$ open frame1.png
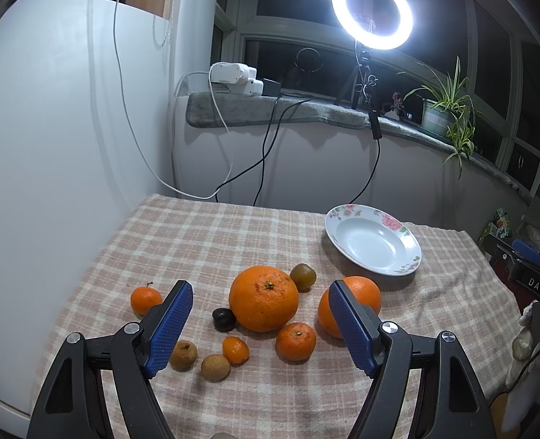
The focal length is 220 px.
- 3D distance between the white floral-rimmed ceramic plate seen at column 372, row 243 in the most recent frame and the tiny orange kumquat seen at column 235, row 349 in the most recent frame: 28 centimeters
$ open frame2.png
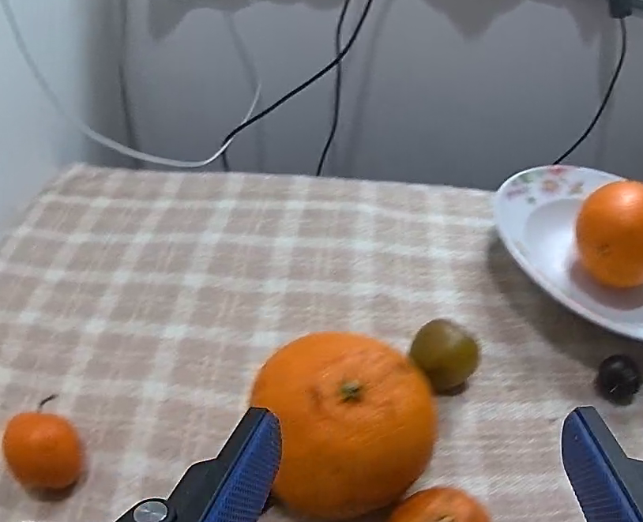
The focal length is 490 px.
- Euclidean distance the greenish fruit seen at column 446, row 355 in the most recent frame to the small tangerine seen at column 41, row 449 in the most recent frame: 18 centimeters
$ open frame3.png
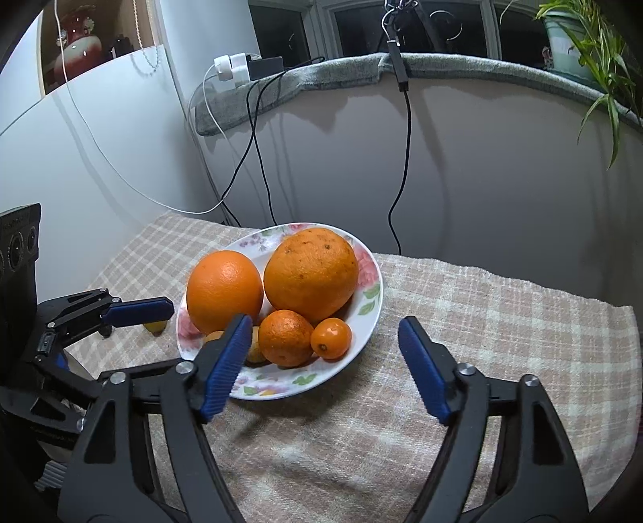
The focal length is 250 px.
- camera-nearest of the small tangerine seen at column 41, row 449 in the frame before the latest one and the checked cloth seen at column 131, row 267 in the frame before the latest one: the small tangerine
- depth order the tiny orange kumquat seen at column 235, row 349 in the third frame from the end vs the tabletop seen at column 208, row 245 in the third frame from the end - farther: the tabletop
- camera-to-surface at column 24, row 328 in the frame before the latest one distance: 24 centimeters
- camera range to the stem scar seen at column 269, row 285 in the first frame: 21 centimeters
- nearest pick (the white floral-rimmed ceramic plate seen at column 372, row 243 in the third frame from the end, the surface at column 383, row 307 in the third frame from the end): the surface at column 383, row 307 in the third frame from the end
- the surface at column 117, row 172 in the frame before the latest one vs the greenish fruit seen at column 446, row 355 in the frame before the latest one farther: the surface at column 117, row 172 in the frame before the latest one
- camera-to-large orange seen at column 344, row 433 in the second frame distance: 15 centimeters
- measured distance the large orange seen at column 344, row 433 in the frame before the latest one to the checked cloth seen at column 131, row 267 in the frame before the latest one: 19 centimeters
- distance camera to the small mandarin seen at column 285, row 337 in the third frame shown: 14 centimeters
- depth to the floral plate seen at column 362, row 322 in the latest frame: 16 centimeters
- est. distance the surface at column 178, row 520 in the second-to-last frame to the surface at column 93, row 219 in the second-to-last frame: 29 centimeters
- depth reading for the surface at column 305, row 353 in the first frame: 18 centimeters
